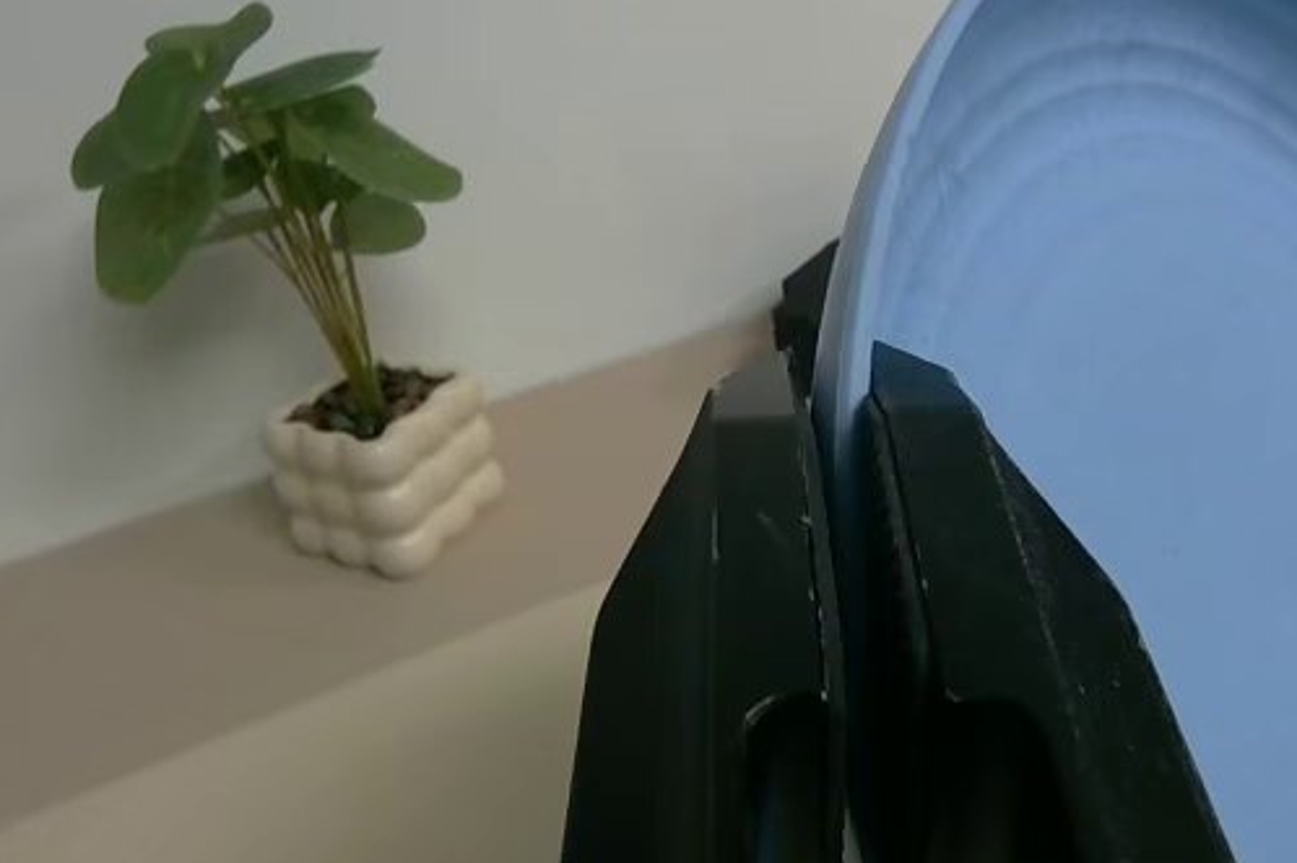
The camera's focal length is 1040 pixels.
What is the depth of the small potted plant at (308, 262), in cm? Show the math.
True size: about 28.6 cm
Edge pixels: (146, 49), (489, 500)
Size in the image = sqrt((489 - 146)^2 + (500 - 49)^2) = 567 px
Distance = focal length * true size / size in the image = 1040 * 28.6 / 567 = 52.5 cm
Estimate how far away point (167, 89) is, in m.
0.44
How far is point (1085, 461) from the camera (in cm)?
13.3
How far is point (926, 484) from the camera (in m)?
0.07
